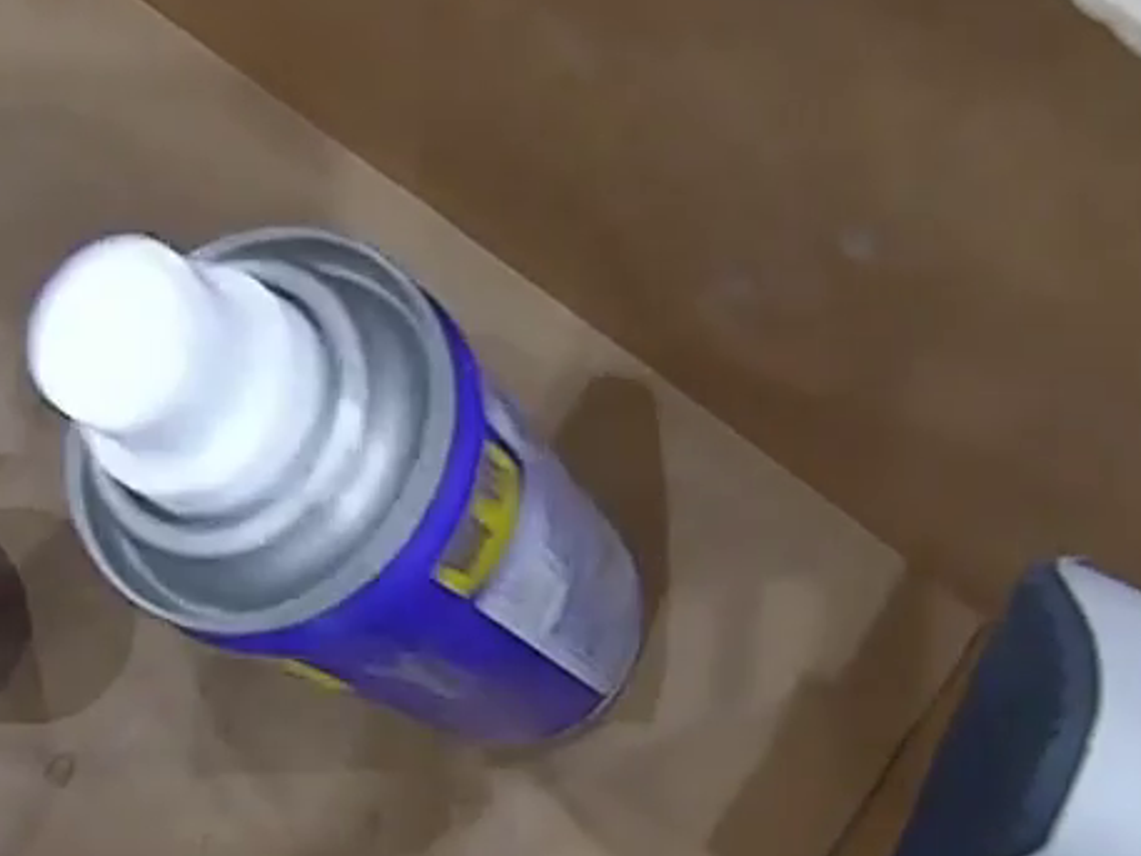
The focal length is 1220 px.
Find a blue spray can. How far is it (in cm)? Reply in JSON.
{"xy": [293, 460], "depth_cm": 10.6}
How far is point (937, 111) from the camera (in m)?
0.091
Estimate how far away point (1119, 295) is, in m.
0.100
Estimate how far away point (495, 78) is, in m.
0.141
